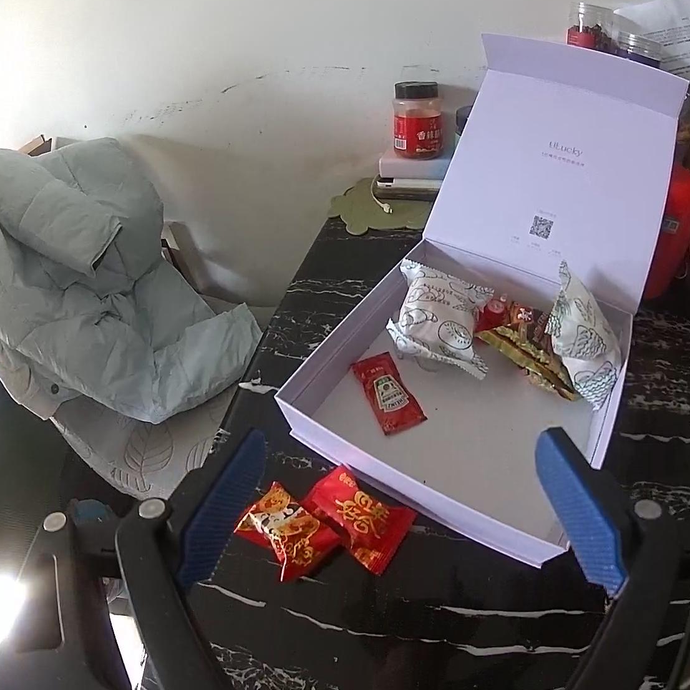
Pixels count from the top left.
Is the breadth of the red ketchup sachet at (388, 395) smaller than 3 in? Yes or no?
yes
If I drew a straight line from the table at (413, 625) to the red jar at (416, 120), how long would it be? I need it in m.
Straight line: 0.542 m.
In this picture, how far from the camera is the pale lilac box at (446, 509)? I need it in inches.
8.8 in from the camera.
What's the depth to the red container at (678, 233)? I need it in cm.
The camera is 31.8 cm from the red container at (678, 233).
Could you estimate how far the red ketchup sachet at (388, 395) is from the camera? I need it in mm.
Maybe 315 mm.
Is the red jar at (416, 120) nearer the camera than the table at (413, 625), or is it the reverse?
The table, it seems.
